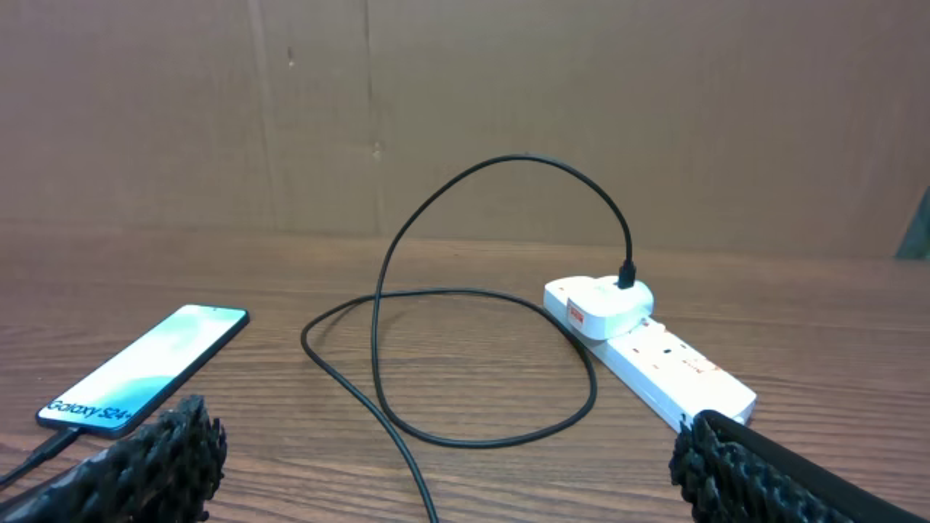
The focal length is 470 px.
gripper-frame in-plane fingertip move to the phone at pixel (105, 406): 264 millimeters left, 171 millimeters down
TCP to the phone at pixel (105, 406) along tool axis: 195 millimeters
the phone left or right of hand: left
